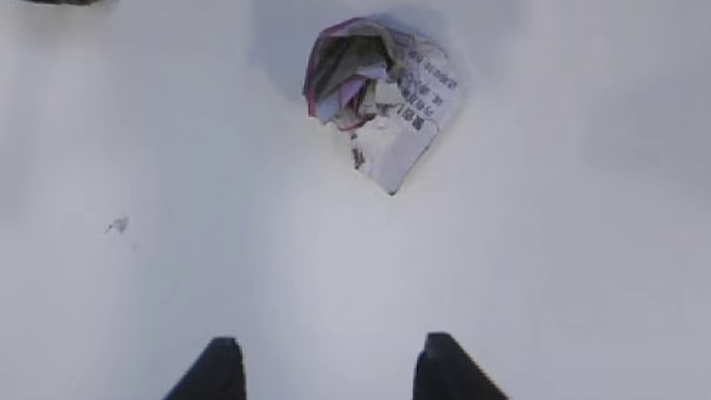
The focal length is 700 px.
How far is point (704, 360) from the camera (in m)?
0.26
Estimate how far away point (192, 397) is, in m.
0.09
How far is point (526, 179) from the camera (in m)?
0.24
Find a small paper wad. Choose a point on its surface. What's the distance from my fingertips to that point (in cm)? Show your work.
Where the fingertips would meet: at (324, 355), depth ≈ 12.1 cm
Small paper wad: at (380, 82), depth ≈ 20.4 cm
Ahead = object depth − fingertip depth = 20.4 − 12.1 = 8.3 cm
Right of the fingertips ≈ 1.6 cm
Down from the fingertips ≈ -6.2 cm
Distance = √(ahead² + right² + down²) = √(8.3² + 1.6² + (-6.2)²) = 10.5 cm
